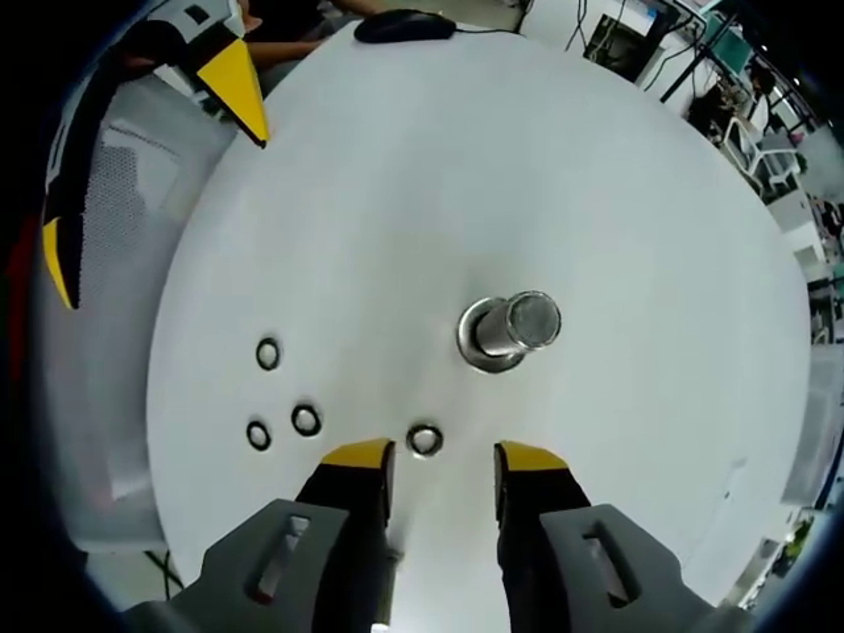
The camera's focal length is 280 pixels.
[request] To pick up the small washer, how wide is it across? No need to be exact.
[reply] 2 cm.
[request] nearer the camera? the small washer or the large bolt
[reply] The large bolt.
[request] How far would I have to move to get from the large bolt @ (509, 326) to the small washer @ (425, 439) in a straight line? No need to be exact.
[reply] 9 cm.
